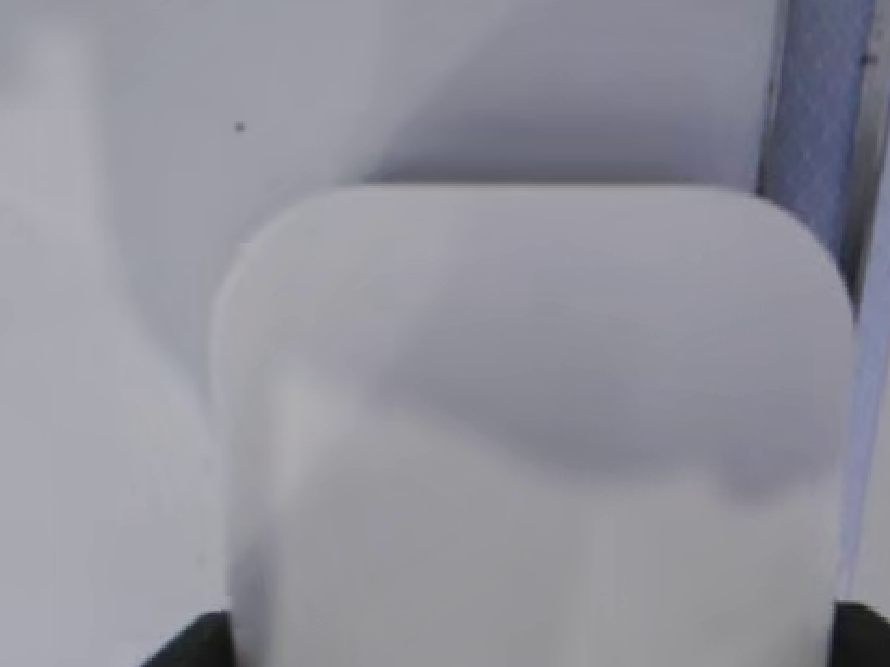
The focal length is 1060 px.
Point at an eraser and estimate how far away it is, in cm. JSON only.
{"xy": [533, 471], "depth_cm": 10.1}
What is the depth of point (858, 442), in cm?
14.2
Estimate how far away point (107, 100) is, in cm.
11.8
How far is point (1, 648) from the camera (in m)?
0.14
